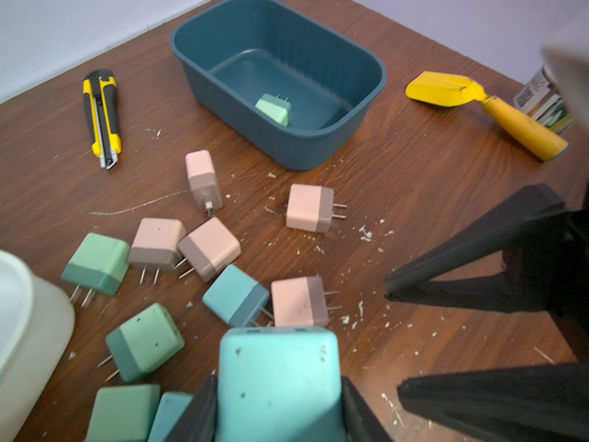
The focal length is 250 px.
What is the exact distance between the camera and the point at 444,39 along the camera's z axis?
49.0 cm

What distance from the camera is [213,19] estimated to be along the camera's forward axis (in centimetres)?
33.9

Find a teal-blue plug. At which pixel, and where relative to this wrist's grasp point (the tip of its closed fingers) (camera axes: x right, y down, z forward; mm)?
(277, 383), offset (2, -14, -22)

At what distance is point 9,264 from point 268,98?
0.28 m

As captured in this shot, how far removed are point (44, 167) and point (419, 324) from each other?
17.53 inches

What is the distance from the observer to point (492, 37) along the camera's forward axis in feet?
1.47

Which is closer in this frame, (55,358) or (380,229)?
(55,358)

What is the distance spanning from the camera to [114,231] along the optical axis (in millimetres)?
249

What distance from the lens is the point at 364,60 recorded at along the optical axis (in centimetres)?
31.5

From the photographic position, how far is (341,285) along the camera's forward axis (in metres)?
0.25

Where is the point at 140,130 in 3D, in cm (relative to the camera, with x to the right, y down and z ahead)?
(-20.3, -11.0, 31.7)

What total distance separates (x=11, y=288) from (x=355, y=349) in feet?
1.06

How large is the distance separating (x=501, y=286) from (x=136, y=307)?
0.27m

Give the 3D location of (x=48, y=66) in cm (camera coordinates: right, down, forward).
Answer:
(-37.2, -21.8, 36.4)

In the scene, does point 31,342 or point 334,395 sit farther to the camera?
point 31,342

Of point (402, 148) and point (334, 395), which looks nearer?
point (334, 395)

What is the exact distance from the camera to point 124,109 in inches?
13.12

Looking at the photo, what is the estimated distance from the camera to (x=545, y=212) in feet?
0.38
